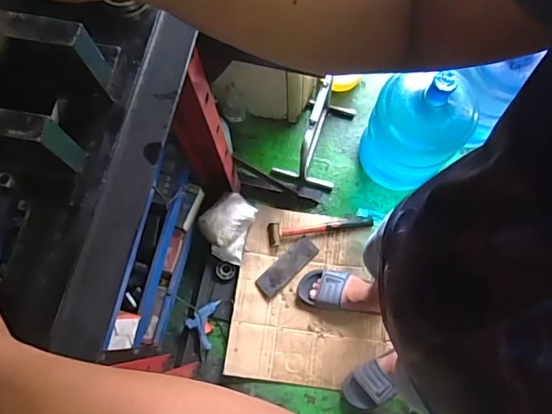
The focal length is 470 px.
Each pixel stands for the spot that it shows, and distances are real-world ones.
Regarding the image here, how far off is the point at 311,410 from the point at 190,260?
55.4 centimetres

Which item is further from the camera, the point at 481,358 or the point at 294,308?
the point at 294,308

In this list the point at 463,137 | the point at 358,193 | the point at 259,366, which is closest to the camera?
the point at 463,137

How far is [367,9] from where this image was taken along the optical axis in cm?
32.5

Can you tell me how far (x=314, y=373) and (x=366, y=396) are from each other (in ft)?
0.513

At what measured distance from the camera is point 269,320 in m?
1.380

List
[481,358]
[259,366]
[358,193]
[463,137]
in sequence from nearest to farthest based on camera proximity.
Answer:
[481,358] < [463,137] < [259,366] < [358,193]

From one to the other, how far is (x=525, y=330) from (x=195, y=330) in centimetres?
119.8

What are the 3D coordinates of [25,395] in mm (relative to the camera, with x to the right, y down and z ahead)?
(-152, 114, 283)

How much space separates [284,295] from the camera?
55.11 inches

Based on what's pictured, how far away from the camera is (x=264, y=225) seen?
144.0cm

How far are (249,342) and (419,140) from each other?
0.732 metres

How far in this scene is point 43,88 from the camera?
1.303ft

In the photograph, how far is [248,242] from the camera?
1425 millimetres

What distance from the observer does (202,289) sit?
1.394 meters

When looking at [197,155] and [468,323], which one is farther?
[197,155]

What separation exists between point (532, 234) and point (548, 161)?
0.041 m

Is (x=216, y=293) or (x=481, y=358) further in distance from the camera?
(x=216, y=293)

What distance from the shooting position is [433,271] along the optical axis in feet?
1.272

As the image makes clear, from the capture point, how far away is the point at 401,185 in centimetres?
144.6

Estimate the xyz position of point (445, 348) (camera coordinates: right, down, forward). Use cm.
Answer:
(12.3, 10.3, 34.1)

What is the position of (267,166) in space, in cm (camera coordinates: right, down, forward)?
(-2.8, -12.7, 148.3)

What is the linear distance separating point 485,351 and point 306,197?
3.940ft
